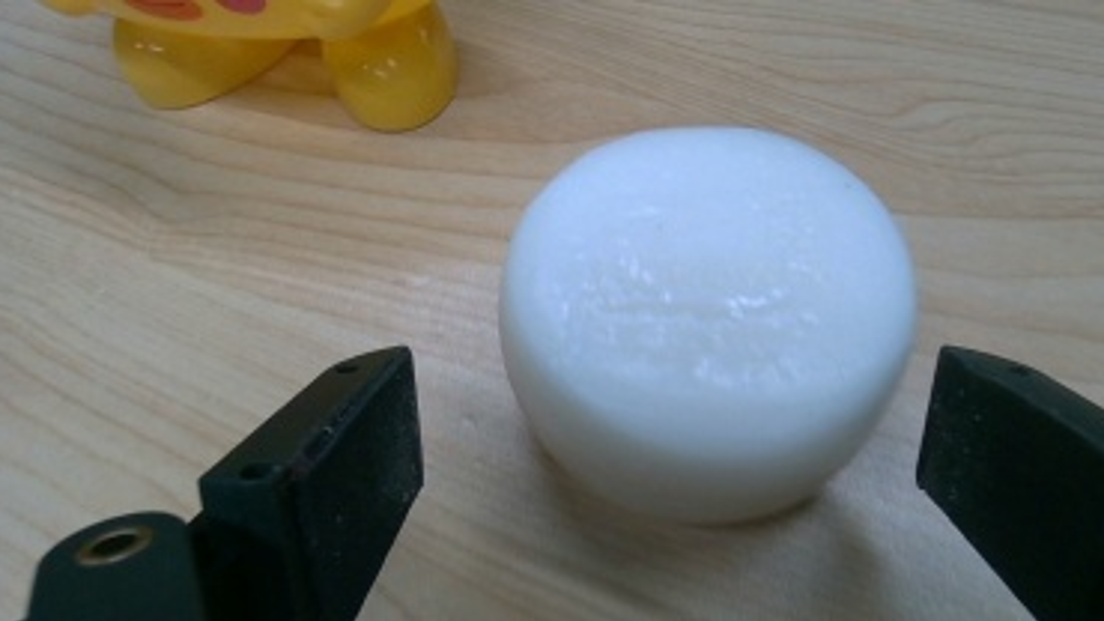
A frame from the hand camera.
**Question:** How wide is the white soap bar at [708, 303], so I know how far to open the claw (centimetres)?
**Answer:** 6.0 centimetres.

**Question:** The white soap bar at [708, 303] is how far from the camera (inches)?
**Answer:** 3.7 inches.

